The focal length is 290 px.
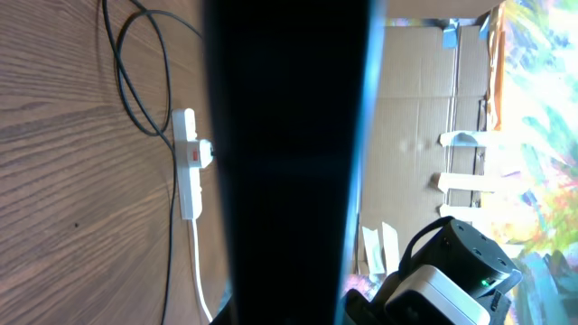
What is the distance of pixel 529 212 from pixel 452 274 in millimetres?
1087

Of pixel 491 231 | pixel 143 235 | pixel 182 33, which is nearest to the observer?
pixel 143 235

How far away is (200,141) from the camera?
0.521 metres

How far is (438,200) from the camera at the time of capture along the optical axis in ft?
3.320

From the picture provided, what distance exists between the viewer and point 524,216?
3.402 feet

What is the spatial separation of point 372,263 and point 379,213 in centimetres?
19.0

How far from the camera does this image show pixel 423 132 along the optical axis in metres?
0.964

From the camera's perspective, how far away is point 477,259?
0.223 m

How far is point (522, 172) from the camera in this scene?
100.3 centimetres

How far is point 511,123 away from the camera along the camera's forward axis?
0.964 meters

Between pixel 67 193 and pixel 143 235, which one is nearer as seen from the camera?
pixel 67 193

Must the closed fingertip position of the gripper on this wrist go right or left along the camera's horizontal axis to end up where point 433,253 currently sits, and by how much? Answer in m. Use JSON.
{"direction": "right", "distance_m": 0.121}

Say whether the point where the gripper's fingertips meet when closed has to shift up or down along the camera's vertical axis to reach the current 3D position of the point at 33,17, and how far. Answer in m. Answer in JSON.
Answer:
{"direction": "up", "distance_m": 0.149}

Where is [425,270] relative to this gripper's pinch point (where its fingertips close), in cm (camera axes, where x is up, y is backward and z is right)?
(-3.3, -8.7, 8.6)

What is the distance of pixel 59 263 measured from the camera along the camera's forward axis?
9.73 inches

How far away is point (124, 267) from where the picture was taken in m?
0.347

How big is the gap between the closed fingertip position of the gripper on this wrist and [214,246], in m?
0.749

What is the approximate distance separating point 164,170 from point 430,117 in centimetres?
83.2

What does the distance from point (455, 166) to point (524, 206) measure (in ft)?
1.012

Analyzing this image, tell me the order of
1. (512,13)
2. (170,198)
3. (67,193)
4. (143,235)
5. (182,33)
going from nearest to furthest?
(67,193), (143,235), (170,198), (182,33), (512,13)

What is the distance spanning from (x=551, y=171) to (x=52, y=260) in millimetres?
1345

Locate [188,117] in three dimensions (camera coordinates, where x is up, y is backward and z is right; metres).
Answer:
(0.082, -0.528, -0.183)

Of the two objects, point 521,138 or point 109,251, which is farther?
point 521,138

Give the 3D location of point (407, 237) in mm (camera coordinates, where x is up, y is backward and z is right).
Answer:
(-266, -1041, 420)

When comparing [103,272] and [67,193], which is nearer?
[67,193]

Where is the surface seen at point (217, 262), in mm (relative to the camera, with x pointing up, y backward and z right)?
(-278, -822, -204)

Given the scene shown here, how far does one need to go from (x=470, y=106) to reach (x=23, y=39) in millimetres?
1075
